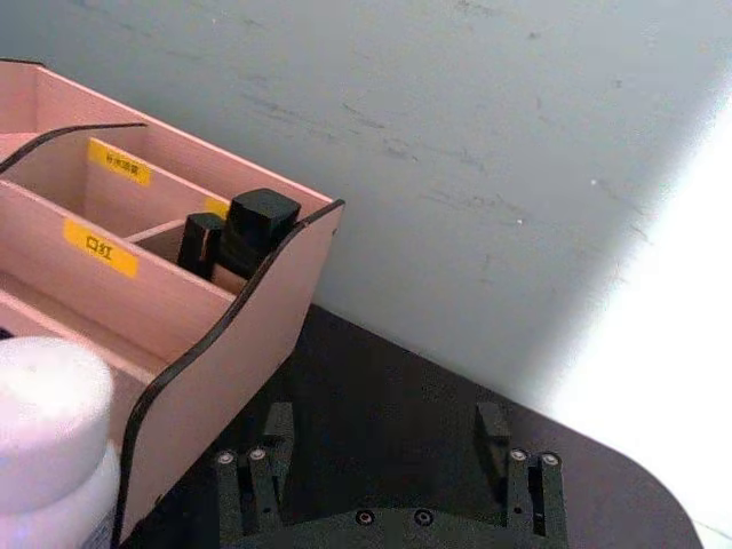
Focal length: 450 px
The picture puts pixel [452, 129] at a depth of 0.371 m.
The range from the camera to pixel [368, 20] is 0.358 m.
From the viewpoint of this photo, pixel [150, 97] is 0.438 m away.
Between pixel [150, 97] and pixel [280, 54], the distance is 0.148 m.
